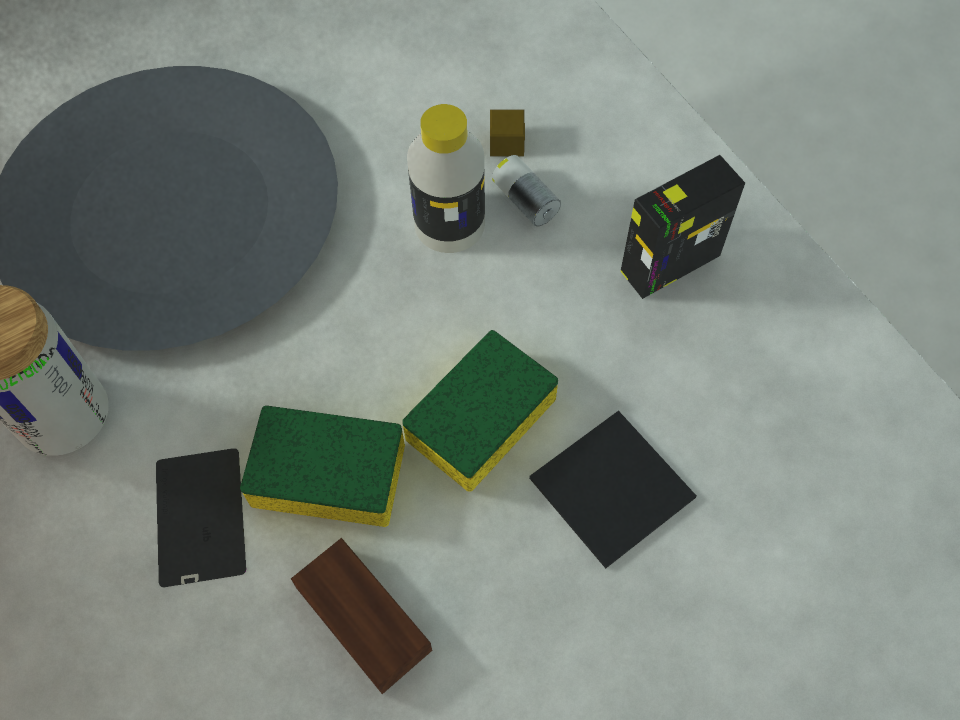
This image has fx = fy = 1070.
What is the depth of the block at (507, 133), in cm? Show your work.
True size ≈ 3.4 cm
Edge pixels: (507, 109), (507, 155)
Size in the image = 155 - 109 = 46 px
Depth = focal length × true size / size in the image = 1070 × 3.4 / 46 = 79.1 cm
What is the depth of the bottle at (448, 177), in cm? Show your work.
True size ≈ 5.0 cm
Edge pixels: (409, 180), (484, 176)
Size in the image = √((484 - 409)² + (180 - 176)²) = 75 px
Depth = focal length × true size / size in the image = 1070 × 5.0 / 75 = 71.3 cm
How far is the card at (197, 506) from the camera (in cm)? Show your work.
True size ≈ 8.4 cm
Edge pixels: (194, 454), (202, 580)
Size in the image = √((202 - 194)² + (580 - 454)²) = 126 px
Depth = focal length × true size / size in the image = 1070 × 8.4 / 126 = 71.3 cm
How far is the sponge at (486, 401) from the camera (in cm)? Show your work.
True size ≈ 9.3 cm
Edge pixels: (431, 461), (528, 356)
Size in the image = √((528 - 431)² + (461 - 356)²) = 143 px
Depth = focal length × true size / size in the image = 1070 × 9.3 / 143 = 69.6 cm
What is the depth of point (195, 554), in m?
0.671
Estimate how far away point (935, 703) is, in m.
0.626
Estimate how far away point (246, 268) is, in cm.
76.1
